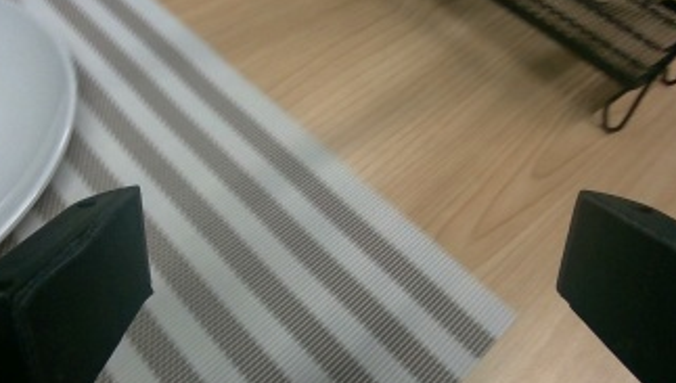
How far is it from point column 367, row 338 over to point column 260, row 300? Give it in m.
0.044 metres
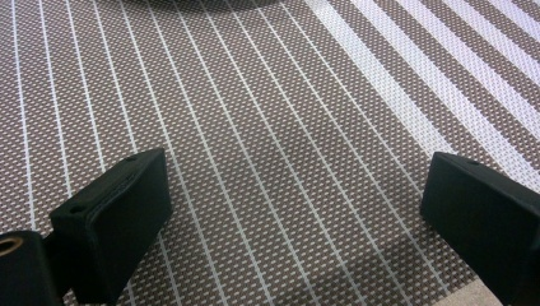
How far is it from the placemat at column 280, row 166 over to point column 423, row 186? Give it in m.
0.054 metres
